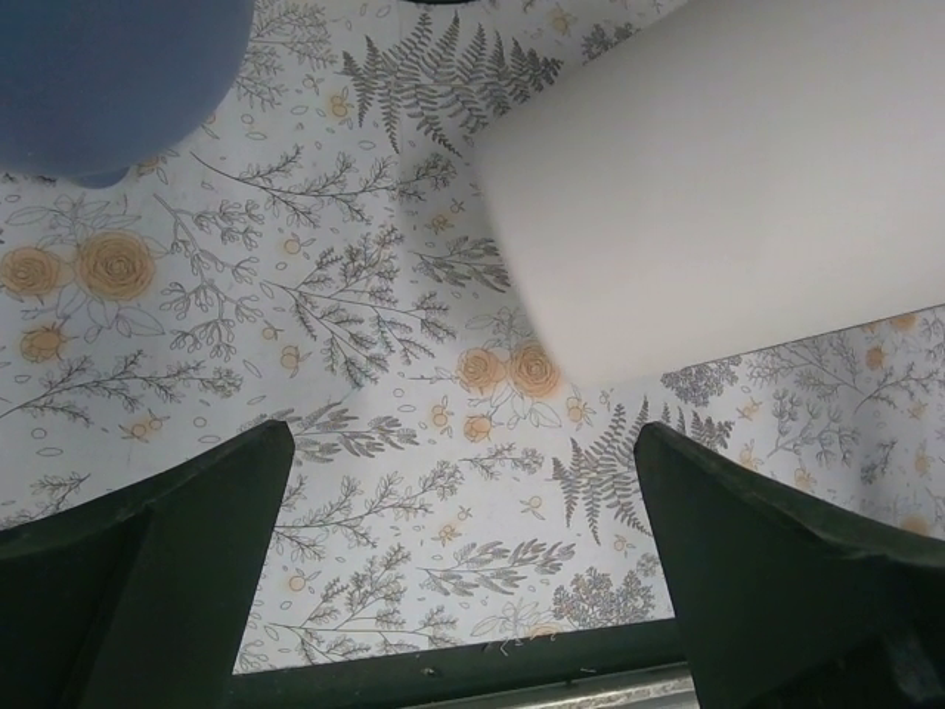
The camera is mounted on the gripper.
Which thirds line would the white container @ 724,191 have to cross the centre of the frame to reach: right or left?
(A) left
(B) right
A
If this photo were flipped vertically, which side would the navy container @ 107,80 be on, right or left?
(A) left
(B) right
A
